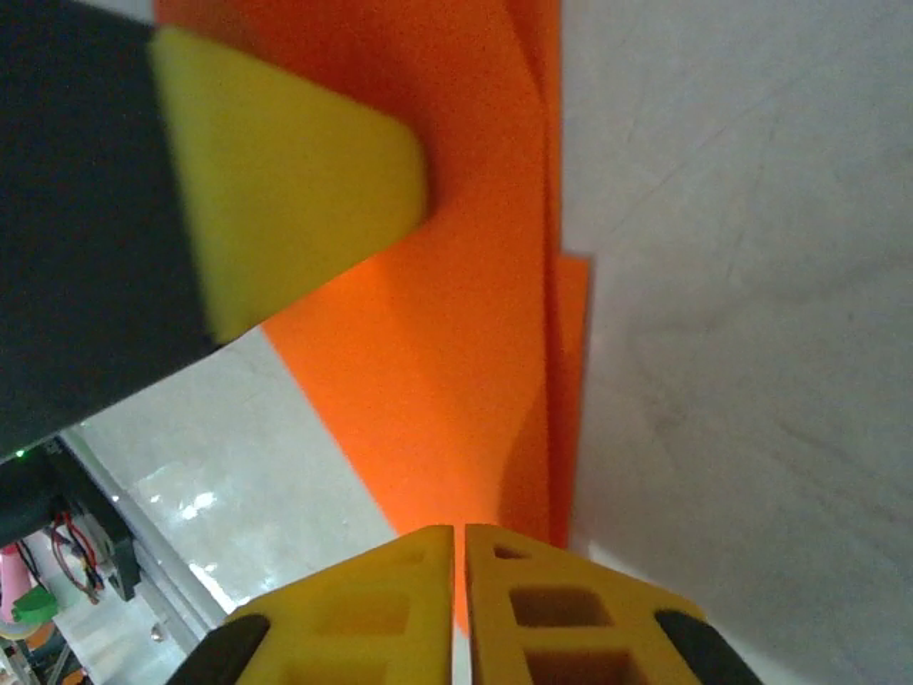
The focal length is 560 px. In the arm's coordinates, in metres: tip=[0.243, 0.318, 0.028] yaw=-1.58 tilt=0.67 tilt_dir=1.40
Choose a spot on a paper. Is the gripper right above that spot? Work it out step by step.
Paper: pixel (430, 358)
Going straight down, the gripper lands at: (509, 509)
Error right in the picture: about -0.016 m
Error up in the picture: about 0.027 m
Picture right, in the arm's axes = (cos(yaw), sin(yaw)) = (cos(-1.58), sin(-1.58)) = (-0.009, -1.000)
Picture up, in the arm's axes = (-sin(yaw), cos(yaw)) = (1.000, -0.009)
Move = error right * picture right + error up * picture up = -0.016 * (-0.009, -1.000) + 0.027 * (1.000, -0.009) = (0.027, 0.016) m
Target = tip + move = (0.243, 0.318) + (0.027, 0.016) = (0.270, 0.334) m
Distance to move = sqrt(0.027^2 + 0.016^2) = 0.031 m
Lined up (within 0.02 m)? 0.031 >= 0.02, so no
